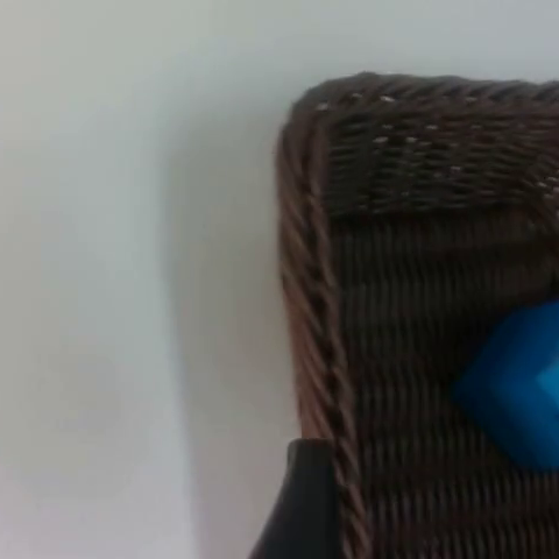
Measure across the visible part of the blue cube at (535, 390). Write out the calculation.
Physical size ≈ 6.7 cm
Edge pixels: (535, 306), (535, 467)
Apparent size = 467 - 306 = 161 px
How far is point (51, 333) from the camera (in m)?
0.280
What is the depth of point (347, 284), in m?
0.312
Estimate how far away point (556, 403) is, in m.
0.267
